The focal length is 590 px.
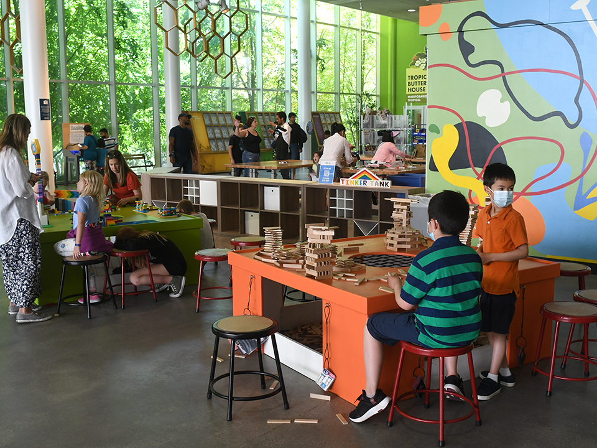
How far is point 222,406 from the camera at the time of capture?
333 centimetres

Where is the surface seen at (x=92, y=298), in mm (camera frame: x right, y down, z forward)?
(-1873, 681, 5375)

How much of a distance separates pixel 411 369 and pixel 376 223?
4070 mm

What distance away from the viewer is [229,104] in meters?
18.9

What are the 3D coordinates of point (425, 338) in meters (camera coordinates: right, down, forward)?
(0.61, 0.55, 2.82)

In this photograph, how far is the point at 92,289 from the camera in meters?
5.50

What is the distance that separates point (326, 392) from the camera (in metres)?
3.44

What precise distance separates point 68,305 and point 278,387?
266 centimetres

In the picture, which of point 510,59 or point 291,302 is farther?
point 510,59

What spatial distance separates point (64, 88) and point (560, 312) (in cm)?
1452

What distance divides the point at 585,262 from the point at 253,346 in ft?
13.7

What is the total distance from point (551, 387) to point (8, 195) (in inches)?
160

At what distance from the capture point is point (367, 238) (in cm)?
478

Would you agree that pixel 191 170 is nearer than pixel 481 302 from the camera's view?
No

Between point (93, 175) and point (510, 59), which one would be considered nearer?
point (93, 175)

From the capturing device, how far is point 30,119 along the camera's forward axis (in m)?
11.1

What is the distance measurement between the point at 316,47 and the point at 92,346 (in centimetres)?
1840

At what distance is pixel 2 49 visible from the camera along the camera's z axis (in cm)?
1436

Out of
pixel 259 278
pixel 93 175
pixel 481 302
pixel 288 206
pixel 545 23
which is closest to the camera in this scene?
pixel 481 302

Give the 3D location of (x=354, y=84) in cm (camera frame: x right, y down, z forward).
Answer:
(214, -536, 2261)

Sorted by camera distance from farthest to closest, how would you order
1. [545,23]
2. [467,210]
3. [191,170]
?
[191,170], [545,23], [467,210]

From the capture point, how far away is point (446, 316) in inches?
109

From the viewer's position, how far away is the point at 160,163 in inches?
679
